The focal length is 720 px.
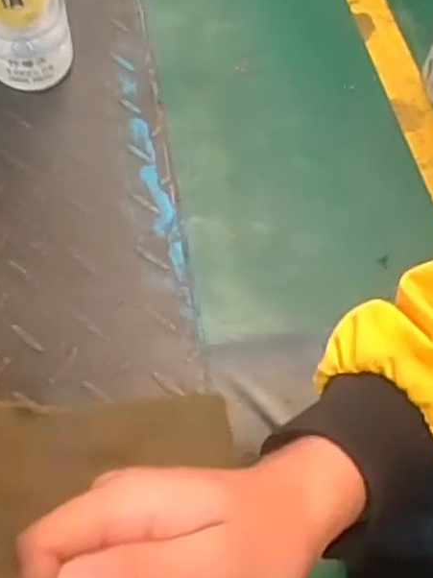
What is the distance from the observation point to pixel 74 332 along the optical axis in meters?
0.412

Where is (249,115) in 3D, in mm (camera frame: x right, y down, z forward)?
(61, -323, 1325)

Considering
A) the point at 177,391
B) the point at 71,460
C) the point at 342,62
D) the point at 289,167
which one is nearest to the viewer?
the point at 71,460

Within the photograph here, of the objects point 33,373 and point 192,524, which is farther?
point 33,373

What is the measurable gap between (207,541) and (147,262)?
7.83 inches

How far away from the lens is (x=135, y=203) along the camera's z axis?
17.79 inches

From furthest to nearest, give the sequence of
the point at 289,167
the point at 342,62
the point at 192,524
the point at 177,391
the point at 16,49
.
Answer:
the point at 342,62
the point at 289,167
the point at 16,49
the point at 177,391
the point at 192,524

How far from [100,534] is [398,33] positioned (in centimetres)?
141.5

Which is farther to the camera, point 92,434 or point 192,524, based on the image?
point 92,434

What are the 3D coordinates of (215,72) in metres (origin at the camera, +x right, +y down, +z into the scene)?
(-0.002, -0.419, 1.365)

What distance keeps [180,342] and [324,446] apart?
0.375 ft

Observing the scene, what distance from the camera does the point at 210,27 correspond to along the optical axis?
150.6 centimetres

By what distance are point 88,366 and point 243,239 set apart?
837 mm

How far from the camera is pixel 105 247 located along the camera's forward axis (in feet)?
1.434

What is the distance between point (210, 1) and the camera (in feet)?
5.020

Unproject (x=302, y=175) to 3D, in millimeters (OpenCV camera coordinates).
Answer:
(158, -209, 1316)

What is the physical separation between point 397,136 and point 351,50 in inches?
9.45

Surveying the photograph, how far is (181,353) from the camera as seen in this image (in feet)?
1.344

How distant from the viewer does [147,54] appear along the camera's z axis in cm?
50.9

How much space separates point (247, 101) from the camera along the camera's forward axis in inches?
52.63

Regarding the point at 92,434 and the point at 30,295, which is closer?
the point at 92,434

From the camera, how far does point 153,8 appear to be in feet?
4.834
